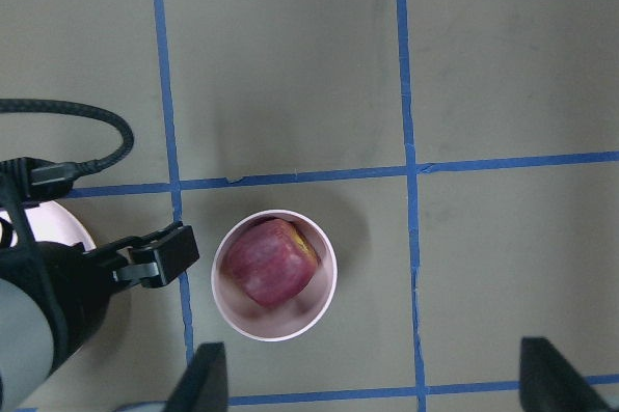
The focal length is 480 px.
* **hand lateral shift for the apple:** left by 7.1 cm
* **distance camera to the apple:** 43.4 cm
